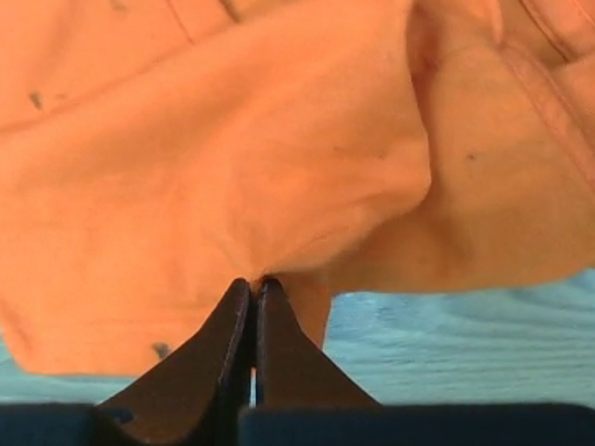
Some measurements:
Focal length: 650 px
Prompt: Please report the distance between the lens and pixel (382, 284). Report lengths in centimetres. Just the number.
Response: 18.8

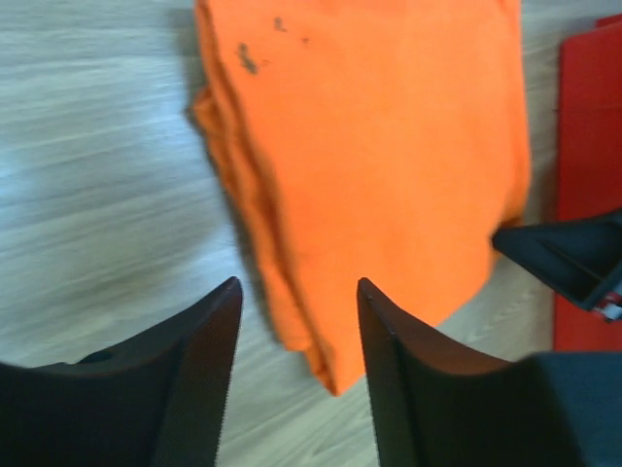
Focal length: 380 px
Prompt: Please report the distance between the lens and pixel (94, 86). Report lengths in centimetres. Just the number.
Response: 15.1

